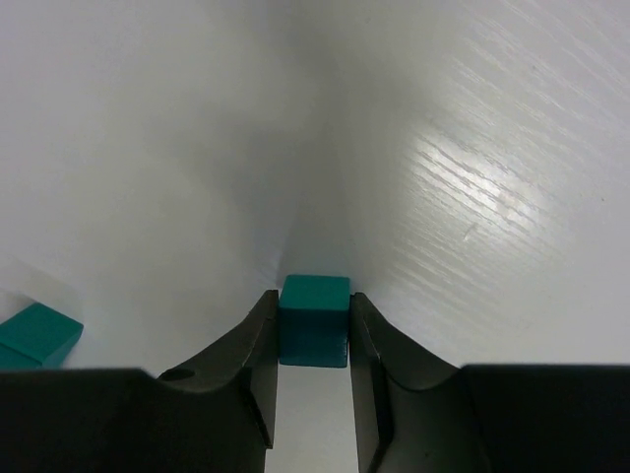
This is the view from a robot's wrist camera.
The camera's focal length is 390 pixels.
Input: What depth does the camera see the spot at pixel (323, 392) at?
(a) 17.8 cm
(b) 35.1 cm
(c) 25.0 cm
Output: a
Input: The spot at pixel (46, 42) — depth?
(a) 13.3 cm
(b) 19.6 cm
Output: a
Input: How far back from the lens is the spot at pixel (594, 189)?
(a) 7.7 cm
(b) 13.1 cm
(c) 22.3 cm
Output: b
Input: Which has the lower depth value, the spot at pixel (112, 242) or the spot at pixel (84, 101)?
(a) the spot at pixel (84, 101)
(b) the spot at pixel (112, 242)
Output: a
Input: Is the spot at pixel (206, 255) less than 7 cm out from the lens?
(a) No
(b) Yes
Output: a
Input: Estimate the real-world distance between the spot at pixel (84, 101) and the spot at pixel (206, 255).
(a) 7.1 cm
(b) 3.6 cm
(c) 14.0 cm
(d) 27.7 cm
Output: a
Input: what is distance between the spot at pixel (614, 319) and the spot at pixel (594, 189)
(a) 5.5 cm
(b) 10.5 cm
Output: a
